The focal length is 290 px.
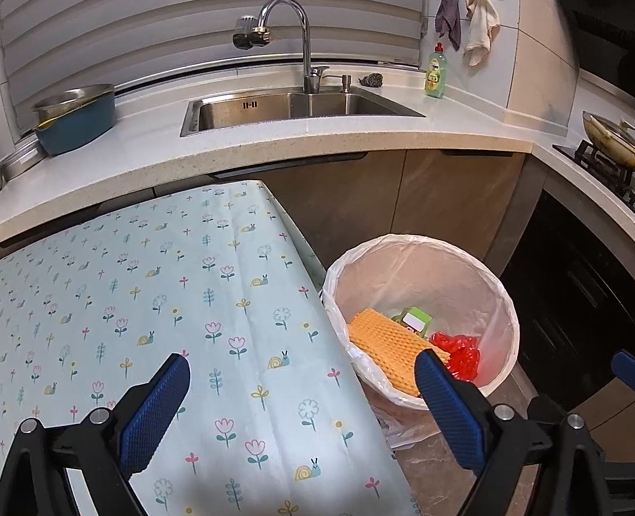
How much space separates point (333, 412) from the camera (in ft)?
0.670

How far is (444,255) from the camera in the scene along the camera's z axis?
39.5 cm

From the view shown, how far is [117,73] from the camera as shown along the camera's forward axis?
2.182ft

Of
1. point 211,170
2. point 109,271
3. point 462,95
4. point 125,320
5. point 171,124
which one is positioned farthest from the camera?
point 462,95

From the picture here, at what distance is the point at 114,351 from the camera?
9.05 inches

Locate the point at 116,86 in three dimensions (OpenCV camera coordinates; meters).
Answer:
(-0.671, -0.603, 0.694)

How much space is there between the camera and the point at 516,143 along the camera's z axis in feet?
2.122

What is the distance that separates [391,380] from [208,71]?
1036 millimetres

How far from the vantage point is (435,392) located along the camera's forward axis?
0.298 feet

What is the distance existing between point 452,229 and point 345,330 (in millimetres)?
661

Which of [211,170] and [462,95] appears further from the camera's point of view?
[462,95]

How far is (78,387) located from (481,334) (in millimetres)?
496

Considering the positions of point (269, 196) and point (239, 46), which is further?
point (239, 46)

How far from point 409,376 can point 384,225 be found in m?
0.478

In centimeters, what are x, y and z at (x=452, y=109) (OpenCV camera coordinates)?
(43.5, -47.3, 77.4)

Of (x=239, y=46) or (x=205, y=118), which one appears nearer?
(x=239, y=46)

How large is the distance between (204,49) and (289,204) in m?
0.703

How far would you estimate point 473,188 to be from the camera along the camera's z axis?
726 mm

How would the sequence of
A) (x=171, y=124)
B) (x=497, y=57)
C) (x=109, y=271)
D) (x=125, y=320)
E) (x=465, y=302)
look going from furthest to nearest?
(x=497, y=57), (x=171, y=124), (x=465, y=302), (x=109, y=271), (x=125, y=320)

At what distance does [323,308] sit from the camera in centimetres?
29.2

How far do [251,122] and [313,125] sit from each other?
44.2cm

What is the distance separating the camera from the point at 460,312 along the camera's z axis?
40.8 centimetres

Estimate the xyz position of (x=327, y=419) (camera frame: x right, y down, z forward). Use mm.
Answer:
(9, 124, 201)
